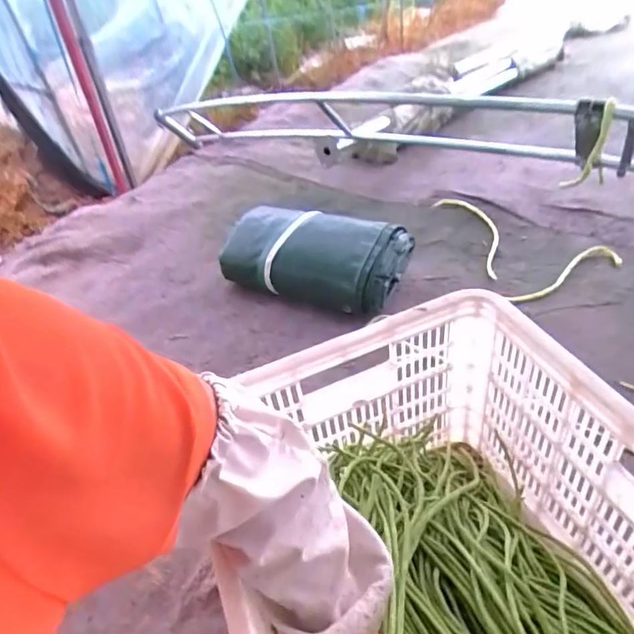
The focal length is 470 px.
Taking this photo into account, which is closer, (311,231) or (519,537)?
(519,537)

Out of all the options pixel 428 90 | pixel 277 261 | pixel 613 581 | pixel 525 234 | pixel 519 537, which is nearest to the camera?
pixel 613 581

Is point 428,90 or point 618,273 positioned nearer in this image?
point 618,273

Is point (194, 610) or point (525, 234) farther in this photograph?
point (525, 234)

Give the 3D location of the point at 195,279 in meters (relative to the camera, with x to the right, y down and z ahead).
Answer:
(-0.334, -0.102, 1.290)

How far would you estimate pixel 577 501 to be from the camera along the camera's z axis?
56.9cm

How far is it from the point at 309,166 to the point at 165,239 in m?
0.568

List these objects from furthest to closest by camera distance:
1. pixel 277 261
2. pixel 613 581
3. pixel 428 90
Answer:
pixel 428 90 → pixel 277 261 → pixel 613 581

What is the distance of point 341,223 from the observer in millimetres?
1144

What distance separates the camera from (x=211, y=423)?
0.308 meters

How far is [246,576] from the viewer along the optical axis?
37.9 cm

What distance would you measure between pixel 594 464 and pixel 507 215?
1016mm

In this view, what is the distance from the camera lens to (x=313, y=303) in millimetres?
1113

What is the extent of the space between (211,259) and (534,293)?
847 mm

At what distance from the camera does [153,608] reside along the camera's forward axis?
0.663 m

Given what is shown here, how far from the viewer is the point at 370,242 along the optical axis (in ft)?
3.546

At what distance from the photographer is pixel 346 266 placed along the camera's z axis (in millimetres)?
1062

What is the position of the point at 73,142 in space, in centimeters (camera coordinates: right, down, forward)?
(-128.1, -91.6, 246.3)

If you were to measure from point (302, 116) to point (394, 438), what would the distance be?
1613 mm

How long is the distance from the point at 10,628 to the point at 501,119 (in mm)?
2052

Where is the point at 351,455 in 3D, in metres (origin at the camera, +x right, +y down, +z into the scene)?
(0.049, 0.198, 0.668)

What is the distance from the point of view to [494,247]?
127.2 cm

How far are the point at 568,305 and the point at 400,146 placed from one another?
0.722 meters
